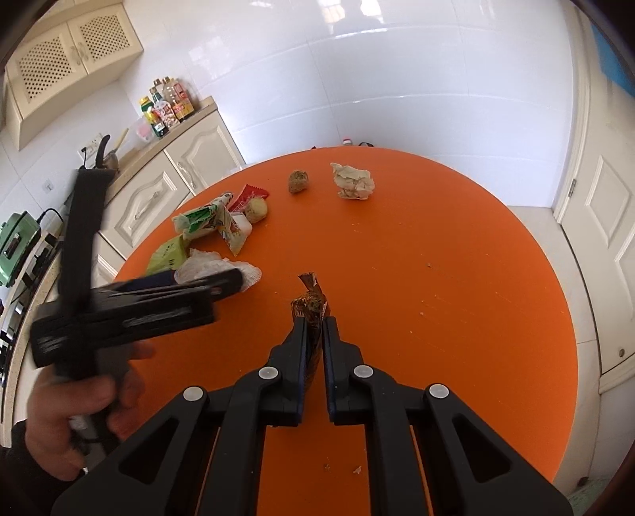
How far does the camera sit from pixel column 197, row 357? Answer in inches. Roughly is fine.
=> Roughly 7 inches.
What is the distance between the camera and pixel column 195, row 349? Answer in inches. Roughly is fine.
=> 7 inches.
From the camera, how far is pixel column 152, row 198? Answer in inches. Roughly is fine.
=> I'd say 29 inches.
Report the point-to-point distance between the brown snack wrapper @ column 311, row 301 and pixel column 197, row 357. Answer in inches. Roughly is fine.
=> Around 5 inches.
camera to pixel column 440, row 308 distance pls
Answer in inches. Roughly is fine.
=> Around 6 inches.
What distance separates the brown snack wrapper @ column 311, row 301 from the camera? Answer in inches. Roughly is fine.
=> 5 inches from the camera.
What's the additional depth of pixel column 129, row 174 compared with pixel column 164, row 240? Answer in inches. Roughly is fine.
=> 12 inches behind.
